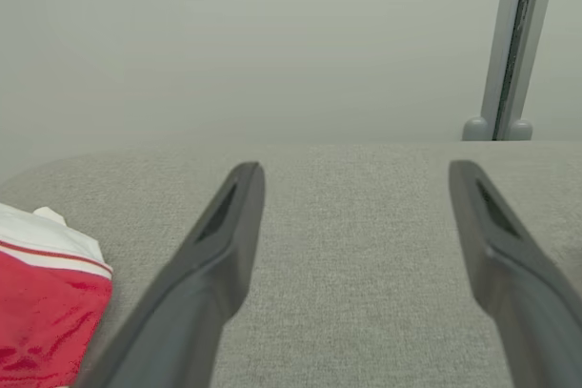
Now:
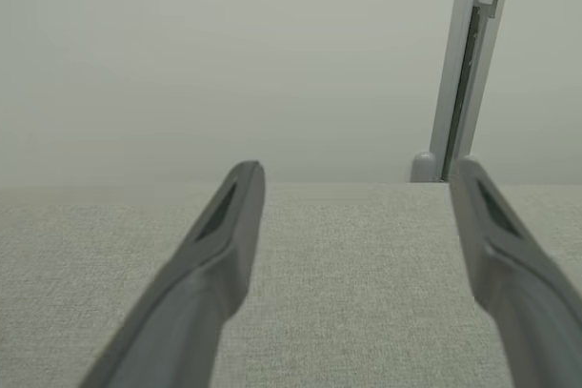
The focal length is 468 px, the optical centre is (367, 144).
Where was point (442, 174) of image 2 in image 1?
[494, 135]
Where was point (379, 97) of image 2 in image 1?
[431, 63]
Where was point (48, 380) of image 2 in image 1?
hidden
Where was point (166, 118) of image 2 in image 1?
[228, 89]
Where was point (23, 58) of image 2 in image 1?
[95, 36]
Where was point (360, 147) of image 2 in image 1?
[412, 112]
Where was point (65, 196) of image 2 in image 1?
[157, 157]
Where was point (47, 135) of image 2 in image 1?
[119, 109]
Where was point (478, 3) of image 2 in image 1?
out of view
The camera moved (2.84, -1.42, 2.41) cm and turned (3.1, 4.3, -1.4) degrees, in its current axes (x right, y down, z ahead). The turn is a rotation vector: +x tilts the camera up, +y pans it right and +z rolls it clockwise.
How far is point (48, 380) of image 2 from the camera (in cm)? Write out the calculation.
Same point in image 1: hidden, so can't triangulate
Depth ≈ 22.6 cm
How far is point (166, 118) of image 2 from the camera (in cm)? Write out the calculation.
Same point in image 1: (228, 89)
Lens distortion: small
Without the rotation = (228, 89) rotated by (-3.1, -4.3, 1.4) degrees = (191, 110)
Disparity in x = 191 - 166 = 25 px
Pixels from centre = 191 - 367 = -176 px
Depth = (focal length * move right - pixels from centre * move ahead) / disparity = (468 * 2.84 - (-176) * 2.41) / 25 = (1329.12 - (-424.16)) / 25 = 1753.28 / 25 = 70.1 cm
